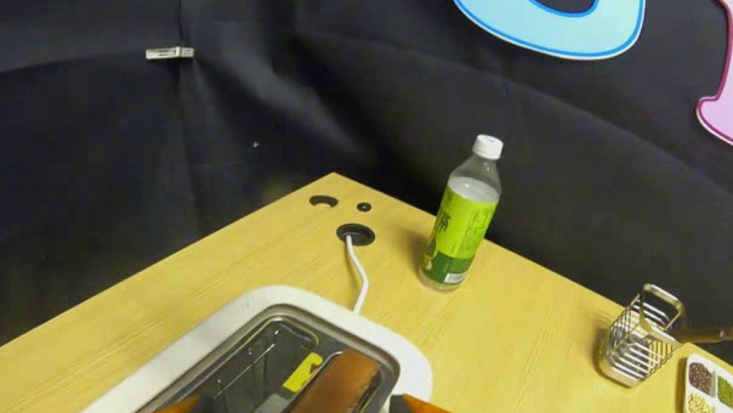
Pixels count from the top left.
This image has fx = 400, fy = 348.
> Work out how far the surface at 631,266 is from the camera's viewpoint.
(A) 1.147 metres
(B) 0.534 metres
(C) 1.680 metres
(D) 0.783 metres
(B) 0.534 metres
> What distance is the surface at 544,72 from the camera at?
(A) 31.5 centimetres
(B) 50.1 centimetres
(B) 50.1 centimetres
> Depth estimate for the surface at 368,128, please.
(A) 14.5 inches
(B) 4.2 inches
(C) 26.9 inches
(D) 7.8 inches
(C) 26.9 inches
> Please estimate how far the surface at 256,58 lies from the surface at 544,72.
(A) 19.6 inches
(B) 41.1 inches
(A) 19.6 inches
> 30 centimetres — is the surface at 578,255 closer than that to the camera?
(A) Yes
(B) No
(B) No
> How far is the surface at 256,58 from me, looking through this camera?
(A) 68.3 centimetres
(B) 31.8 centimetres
(A) 68.3 centimetres
